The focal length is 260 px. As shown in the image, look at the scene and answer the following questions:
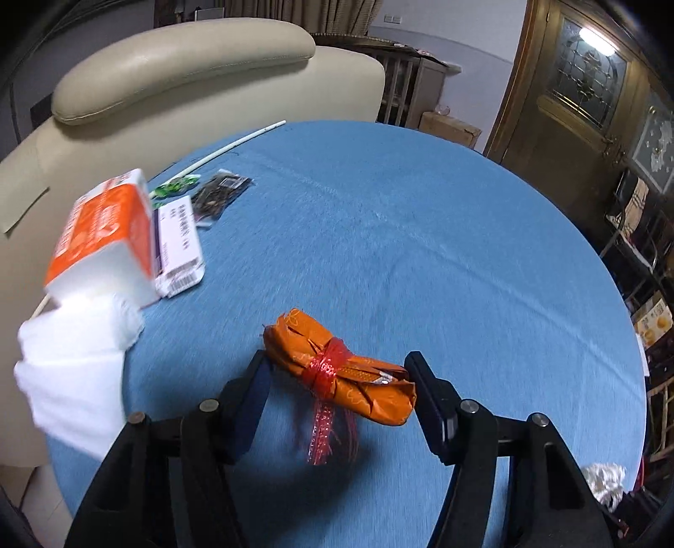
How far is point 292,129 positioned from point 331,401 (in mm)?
483

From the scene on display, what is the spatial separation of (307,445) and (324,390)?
0.227ft

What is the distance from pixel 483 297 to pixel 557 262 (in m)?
0.198

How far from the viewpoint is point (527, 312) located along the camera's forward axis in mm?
209

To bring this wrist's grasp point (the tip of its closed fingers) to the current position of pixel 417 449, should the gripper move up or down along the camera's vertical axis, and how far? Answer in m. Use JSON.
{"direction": "down", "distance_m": 0.065}

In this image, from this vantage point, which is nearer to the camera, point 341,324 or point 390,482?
point 390,482

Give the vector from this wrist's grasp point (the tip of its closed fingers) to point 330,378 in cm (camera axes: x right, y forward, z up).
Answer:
(-0.2, -4.0, 0.2)

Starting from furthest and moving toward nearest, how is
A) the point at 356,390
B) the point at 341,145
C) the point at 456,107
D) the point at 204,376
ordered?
the point at 456,107 > the point at 341,145 > the point at 204,376 > the point at 356,390

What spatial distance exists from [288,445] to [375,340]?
92 millimetres

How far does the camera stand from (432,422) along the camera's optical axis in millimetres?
72

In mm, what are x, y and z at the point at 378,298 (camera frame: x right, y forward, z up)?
(33, 201, -7)

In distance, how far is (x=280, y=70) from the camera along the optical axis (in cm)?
36.9

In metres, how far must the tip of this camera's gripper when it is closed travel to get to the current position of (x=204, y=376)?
0.091

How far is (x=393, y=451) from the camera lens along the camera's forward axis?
13.2 centimetres

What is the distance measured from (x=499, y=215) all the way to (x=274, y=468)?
39.6 cm

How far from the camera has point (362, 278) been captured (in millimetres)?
211

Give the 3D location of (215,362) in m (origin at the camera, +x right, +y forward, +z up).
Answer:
(-0.081, 0.155, -0.049)

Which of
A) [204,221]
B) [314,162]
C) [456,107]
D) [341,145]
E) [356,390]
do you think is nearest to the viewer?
[356,390]

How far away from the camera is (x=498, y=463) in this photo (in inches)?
4.90

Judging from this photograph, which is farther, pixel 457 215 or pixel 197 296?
pixel 457 215

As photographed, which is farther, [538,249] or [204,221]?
[538,249]

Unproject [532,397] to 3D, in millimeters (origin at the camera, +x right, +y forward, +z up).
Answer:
(163, 155, -90)

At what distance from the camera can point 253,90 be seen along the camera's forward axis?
362 millimetres

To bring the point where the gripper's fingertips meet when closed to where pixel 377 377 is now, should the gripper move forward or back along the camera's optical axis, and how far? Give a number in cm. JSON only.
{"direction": "back", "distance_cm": 3.9}

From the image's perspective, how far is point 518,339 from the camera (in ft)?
0.618

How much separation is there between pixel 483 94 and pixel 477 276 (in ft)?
7.727

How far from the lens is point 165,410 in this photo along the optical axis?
5.07 inches
